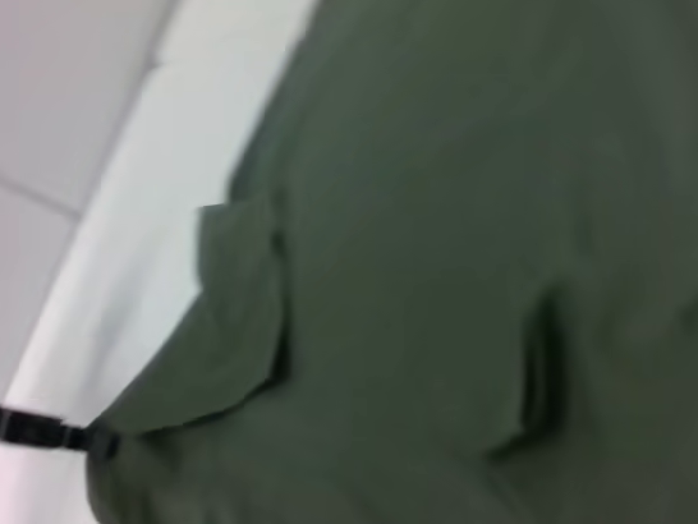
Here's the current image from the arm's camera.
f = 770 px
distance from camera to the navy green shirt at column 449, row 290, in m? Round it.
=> ~0.43 m
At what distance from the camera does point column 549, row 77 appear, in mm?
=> ~448 mm
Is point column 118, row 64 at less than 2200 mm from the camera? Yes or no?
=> yes
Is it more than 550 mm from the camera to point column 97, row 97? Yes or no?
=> yes
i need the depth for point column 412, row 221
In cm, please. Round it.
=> ~48 cm
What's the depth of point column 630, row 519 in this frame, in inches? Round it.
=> ~12 in
